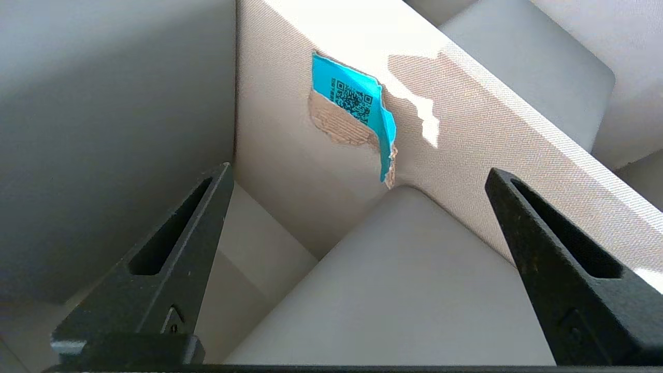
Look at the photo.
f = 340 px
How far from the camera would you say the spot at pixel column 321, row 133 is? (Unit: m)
0.358 m

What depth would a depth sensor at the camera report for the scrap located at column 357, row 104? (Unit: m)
0.296 m

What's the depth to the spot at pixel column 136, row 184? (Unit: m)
0.370 m

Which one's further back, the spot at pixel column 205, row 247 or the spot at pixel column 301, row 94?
the spot at pixel column 301, row 94

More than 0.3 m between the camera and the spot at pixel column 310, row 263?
yep

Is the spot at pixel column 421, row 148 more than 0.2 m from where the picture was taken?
yep

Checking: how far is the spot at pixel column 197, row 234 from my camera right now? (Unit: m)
0.095 m

